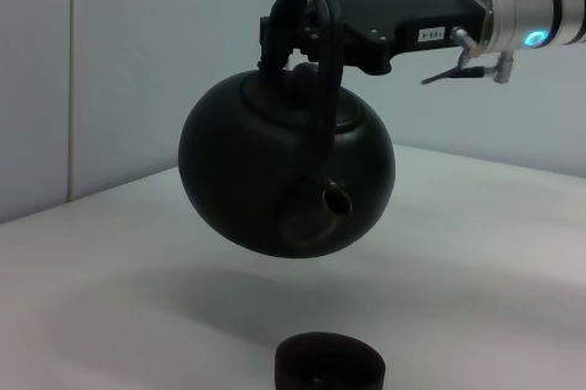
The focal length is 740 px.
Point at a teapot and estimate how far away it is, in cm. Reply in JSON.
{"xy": [287, 172], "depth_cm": 37.5}
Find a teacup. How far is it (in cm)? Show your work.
Position in the image: (330, 367)
Edges: (275, 360), (383, 360)
Size in pixels = 383 - 275 = 108 px
Actual size ≈ 5.2 cm
Depth = focal length * actual size / size in pixels = 740 * 5.2 / 108 = 35.6 cm
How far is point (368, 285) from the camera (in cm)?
50.3
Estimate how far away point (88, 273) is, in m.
0.503
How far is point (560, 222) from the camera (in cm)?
64.9
